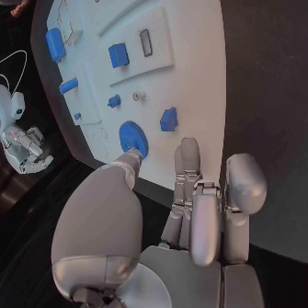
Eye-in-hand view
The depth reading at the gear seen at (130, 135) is 0.214 m.
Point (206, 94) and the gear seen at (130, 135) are 0.132 m apart.
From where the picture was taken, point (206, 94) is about 0.127 m away.
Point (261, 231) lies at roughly 0.157 m from the camera.
